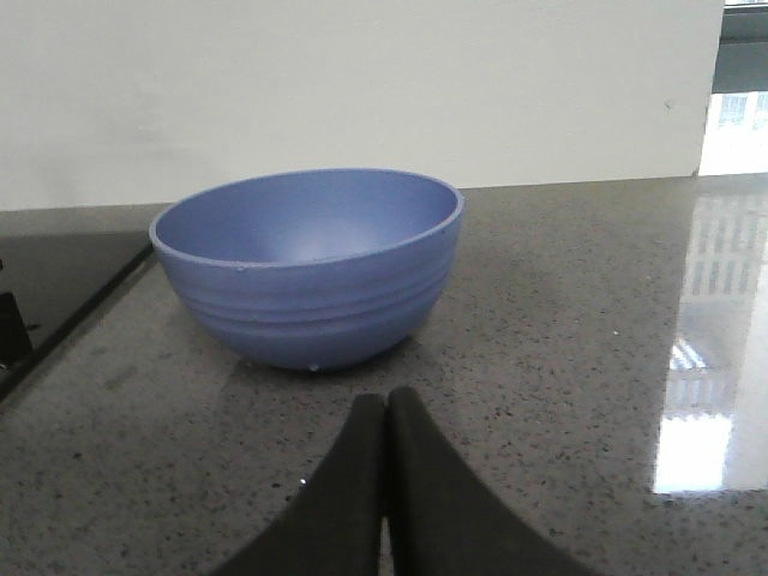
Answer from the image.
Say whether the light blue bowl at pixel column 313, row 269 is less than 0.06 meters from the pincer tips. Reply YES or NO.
NO

